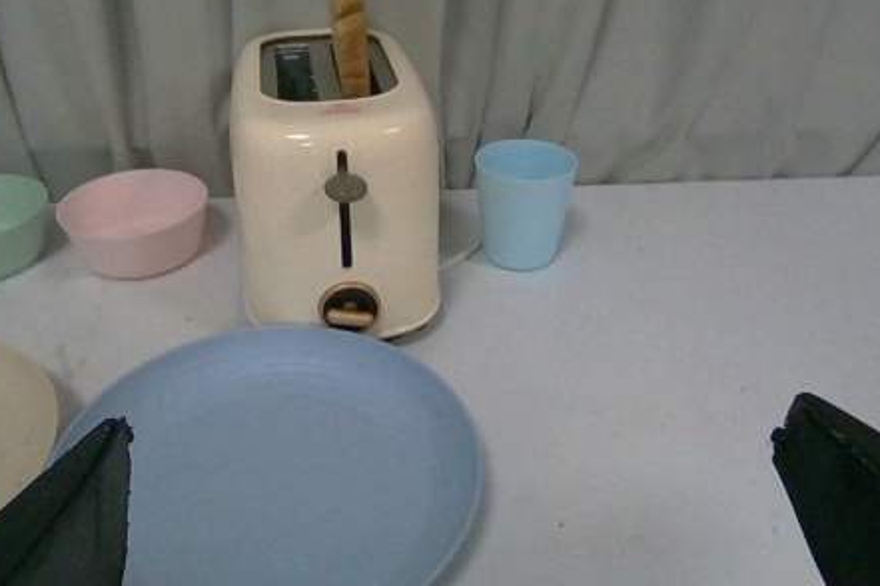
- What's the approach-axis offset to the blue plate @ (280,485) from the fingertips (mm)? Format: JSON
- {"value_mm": 233}
